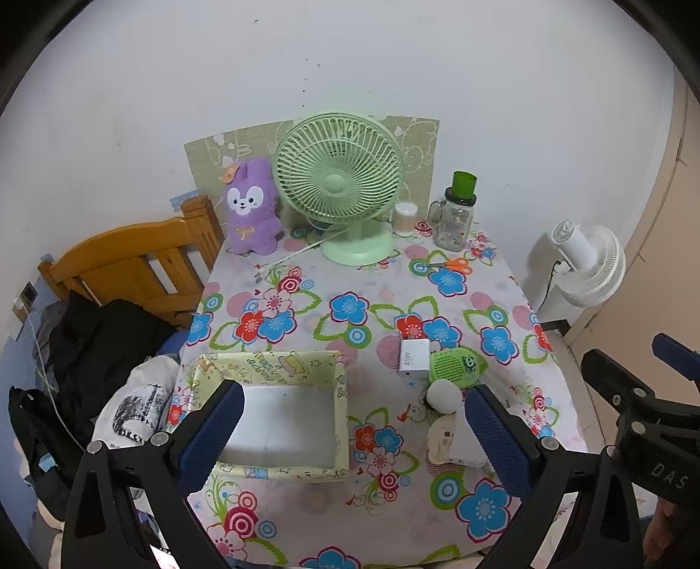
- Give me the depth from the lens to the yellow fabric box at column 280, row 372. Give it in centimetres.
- I'd estimate 35.3cm.
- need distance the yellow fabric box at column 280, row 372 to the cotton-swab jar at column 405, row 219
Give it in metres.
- Close to 0.451m.
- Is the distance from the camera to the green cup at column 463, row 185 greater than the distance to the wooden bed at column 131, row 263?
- No.
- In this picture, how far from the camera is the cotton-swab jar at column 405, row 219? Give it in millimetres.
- Approximately 608mm.
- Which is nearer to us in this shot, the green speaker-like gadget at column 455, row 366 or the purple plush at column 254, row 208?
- Should be the green speaker-like gadget.
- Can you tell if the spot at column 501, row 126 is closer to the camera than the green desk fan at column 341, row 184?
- No.
